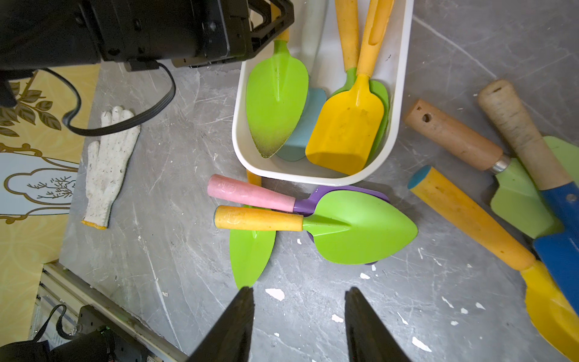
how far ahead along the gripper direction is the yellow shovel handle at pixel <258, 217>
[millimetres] 126 millimetres along the approach axis.
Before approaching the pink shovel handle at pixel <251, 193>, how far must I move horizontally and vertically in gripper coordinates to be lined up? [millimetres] In the gripper frame, pointing the fingers straight at the pink shovel handle at pixel <251, 193> calls for a shift of 50 millimetres to the left and 28 millimetres down.
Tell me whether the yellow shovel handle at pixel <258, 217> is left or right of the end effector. Left for the yellow shovel handle at pixel <258, 217>.
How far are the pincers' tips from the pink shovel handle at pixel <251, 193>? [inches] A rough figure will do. Distance is 6 inches.
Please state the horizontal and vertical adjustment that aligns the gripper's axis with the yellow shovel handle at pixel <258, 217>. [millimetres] The gripper should go 40 millimetres to the left and 49 millimetres down.
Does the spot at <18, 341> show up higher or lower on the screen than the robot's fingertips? The spot at <18, 341> is lower in the camera image.
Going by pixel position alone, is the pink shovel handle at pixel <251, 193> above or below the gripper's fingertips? The pink shovel handle at pixel <251, 193> appears above the gripper's fingertips in the shot.
